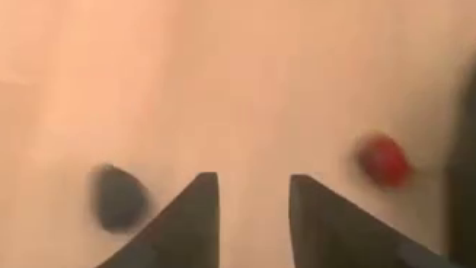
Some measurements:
Edge to edge, how wide is the dark berry? Tell me briefly.
Answer:
My estimate is 25 millimeters.
What's the distance from my viewpoint to the dark berry? Tell me briefly.
Answer:
Approximately 198 millimeters.
